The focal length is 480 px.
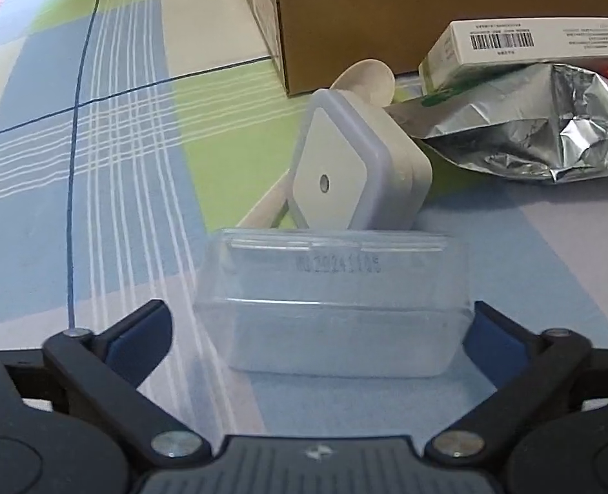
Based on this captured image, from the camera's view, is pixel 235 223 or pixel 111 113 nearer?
pixel 235 223

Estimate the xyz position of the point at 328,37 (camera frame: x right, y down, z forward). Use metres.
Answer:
(0.014, -0.124, 0.266)

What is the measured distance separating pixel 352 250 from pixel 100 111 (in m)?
0.246

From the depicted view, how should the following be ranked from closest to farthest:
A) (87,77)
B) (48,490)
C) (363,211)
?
(48,490)
(363,211)
(87,77)

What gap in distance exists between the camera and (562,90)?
214 millimetres

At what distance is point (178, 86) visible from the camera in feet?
1.026

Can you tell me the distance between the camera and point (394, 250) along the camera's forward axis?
0.134 m

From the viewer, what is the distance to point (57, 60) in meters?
0.356

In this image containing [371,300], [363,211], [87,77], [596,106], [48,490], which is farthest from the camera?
[87,77]

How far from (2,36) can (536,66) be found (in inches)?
19.83

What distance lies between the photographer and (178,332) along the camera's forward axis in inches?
7.62

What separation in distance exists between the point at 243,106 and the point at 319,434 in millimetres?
205

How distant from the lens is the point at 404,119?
0.688 ft

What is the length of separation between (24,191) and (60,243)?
0.059m

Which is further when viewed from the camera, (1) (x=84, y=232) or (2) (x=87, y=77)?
(2) (x=87, y=77)

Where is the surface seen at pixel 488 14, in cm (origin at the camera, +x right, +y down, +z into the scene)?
(12.4, -15.2, 27.6)

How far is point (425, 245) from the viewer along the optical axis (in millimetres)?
134

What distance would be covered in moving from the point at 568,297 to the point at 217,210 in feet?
0.562

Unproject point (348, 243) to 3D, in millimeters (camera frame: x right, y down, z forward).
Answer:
(12, -1, 136)

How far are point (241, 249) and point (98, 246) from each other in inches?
4.87

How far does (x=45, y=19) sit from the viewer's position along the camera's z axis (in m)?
0.417

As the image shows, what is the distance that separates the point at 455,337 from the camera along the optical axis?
0.443 ft

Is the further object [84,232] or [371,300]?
[84,232]
